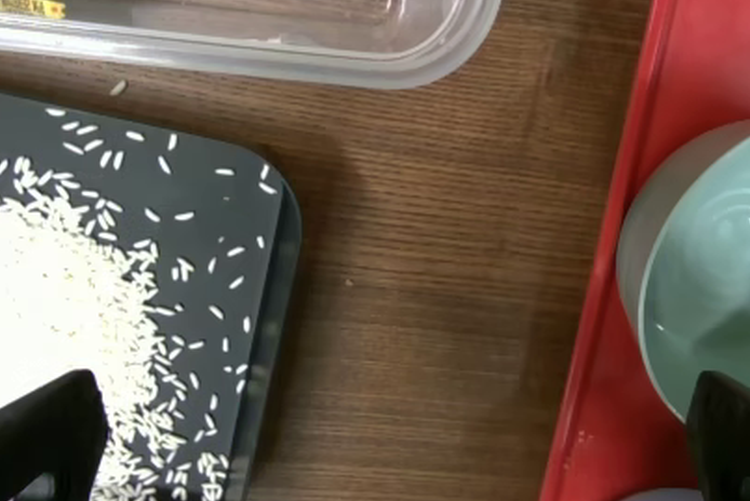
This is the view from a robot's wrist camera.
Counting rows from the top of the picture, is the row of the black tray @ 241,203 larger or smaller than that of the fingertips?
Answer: smaller
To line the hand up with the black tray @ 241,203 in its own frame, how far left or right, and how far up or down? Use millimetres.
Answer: 56 millimetres to the left, 27 millimetres down
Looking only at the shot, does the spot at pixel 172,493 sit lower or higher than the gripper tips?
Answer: lower
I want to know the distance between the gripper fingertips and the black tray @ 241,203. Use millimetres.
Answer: roughly 135 millimetres
